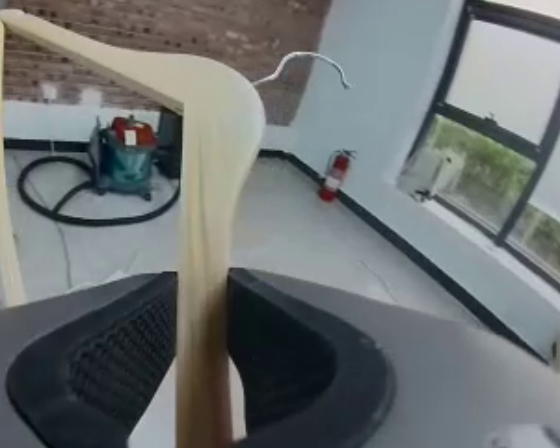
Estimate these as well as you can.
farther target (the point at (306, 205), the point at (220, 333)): the point at (306, 205)
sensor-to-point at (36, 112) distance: 1.31 m
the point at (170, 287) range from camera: 0.10 m
